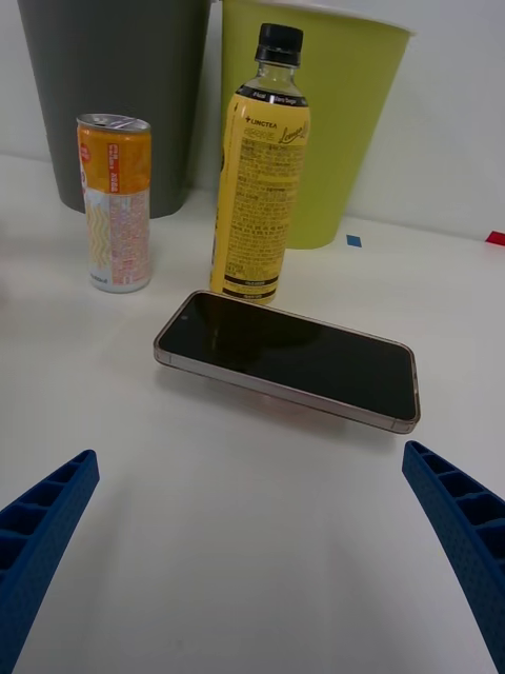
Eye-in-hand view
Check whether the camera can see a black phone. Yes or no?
Yes.
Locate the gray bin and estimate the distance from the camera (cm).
117,64, 39.3 centimeters
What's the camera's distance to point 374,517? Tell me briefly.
Point 374,517 is at a depth of 21.9 centimeters.
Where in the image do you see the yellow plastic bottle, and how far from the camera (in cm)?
261,174, 30.2 centimeters
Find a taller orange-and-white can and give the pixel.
115,200
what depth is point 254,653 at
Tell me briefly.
Point 254,653 appears at a camera distance of 16.2 centimeters.
